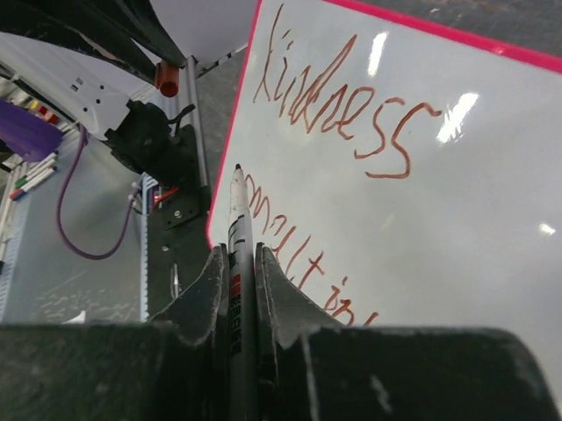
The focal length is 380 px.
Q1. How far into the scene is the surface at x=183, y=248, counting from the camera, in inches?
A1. about 20.6in

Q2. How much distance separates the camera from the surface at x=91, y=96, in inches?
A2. about 17.4in

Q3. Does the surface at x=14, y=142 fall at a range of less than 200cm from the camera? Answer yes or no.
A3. yes

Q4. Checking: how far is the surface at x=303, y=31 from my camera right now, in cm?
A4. about 30.8cm

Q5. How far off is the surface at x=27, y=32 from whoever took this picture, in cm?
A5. about 17.4cm

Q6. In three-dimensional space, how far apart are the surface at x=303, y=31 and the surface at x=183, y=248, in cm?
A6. about 33.2cm

